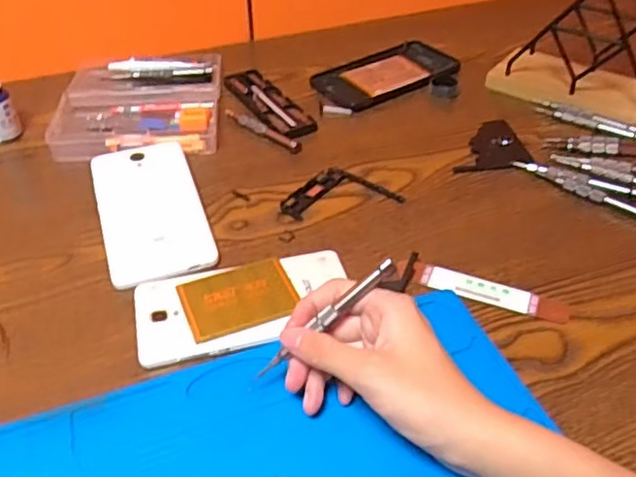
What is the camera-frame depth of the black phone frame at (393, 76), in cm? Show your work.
Opposite edges: (323, 107), (458, 60)
True span across the line of sight ≈ 15.1 cm
Apparent span = √((458 - 323)² + (107 - 60)²) = 143 px
Focal length ≈ 640 px
Distance = focal length × true span / apparent span = 640 × 15.1 / 143 = 67.6 cm
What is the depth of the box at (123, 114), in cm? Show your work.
Opposite edges: (54, 113), (218, 103)
True span across the line of sight ≈ 16.0 cm
Apparent span = √((218 - 54)² + (113 - 103)²) = 164 px
Distance = focal length × true span / apparent span = 640 × 16.0 / 164 = 62.4 cm
